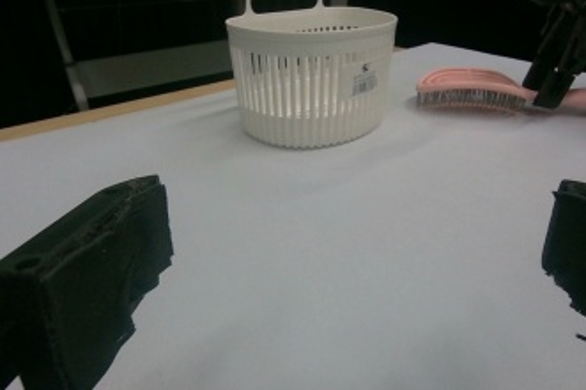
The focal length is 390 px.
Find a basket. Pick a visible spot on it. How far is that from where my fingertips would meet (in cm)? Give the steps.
Where the fingertips would meet: at (351, 203), depth ~ 11.4 cm
Basket: at (312, 71), depth ~ 30.6 cm
Forward = object depth - fingertip depth = 30.6 - 11.4 = 19.2 cm
Right of the fingertips ~ -1.5 cm
Down from the fingertips ~ -9.2 cm
Distance = sqrt(forward**2 + right**2 + down**2) = sqrt(19.2**2 + (-1.5)**2 + (-9.2)**2) = 21.3 cm
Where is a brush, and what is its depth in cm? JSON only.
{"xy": [475, 89], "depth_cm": 41.9}
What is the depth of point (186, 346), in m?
0.175
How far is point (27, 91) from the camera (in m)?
1.467
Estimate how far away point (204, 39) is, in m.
1.897
